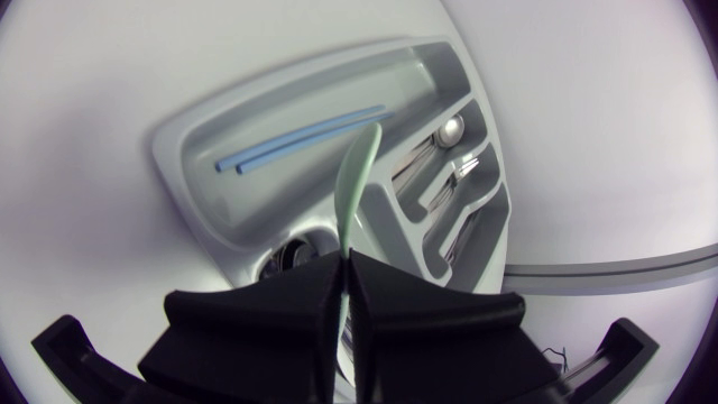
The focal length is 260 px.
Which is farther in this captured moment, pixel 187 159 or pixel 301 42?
pixel 301 42

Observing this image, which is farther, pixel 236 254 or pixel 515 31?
pixel 515 31

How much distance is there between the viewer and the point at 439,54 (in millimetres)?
298

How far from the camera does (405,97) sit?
287mm

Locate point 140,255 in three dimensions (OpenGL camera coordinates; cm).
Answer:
(-12.6, -4.0, -11.3)

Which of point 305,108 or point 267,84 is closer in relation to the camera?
point 267,84

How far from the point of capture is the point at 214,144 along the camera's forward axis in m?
0.149

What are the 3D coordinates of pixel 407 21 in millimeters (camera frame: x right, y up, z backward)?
(92, 261, -329)

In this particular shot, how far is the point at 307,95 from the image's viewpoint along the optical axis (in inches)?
7.85

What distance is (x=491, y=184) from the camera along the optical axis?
0.317 metres

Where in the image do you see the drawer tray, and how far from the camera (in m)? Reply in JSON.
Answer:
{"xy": [181, 191], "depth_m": 0.110}

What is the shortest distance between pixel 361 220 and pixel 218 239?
0.118 metres

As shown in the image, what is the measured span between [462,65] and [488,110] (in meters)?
0.270

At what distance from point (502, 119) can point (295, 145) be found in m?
0.579

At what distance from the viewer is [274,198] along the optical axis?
6.89 inches

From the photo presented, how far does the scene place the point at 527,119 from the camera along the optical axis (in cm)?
49.5

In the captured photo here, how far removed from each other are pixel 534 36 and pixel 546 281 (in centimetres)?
54.0

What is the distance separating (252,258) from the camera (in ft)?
0.419

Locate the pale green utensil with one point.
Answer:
(357, 181)
